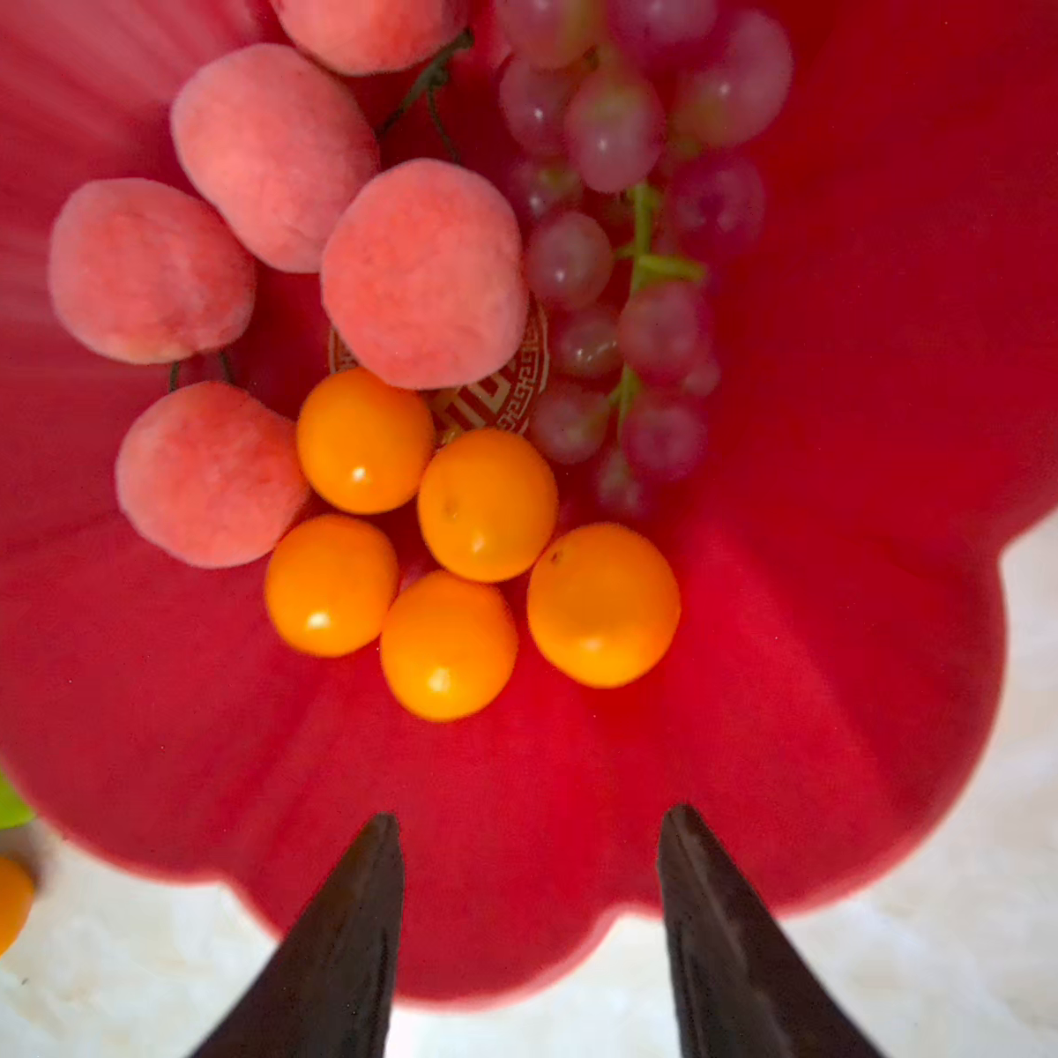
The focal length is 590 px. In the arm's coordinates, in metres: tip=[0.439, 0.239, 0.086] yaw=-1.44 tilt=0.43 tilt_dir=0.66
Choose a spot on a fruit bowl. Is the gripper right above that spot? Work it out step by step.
Fruit bowl: at (897, 459)
Spot straight below the gripper: (569, 722)
Error right in the image ≈ 0.060 m
Error up in the image ≈ 0.056 m
Image right, in the arm's axes = (cos(yaw), sin(yaw)) = (cos(-1.44), sin(-1.44)) = (0.130, -0.991)
Image up, in the arm's axes = (-sin(yaw), cos(yaw)) = (0.991, 0.130)
Move = error right × image right + error up × image up = 0.060 × (0.130, -0.991) + 0.056 × (0.991, 0.130) = (0.063, -0.052) m
New position = tip + move = (0.439, 0.239) + (0.063, -0.052) = (0.502, 0.187) m
Length of the move = √(0.063² + (-0.052)²) = 0.082 m
Lined up (within 0.02 m)? 0.082 ≥ 0.02, so no
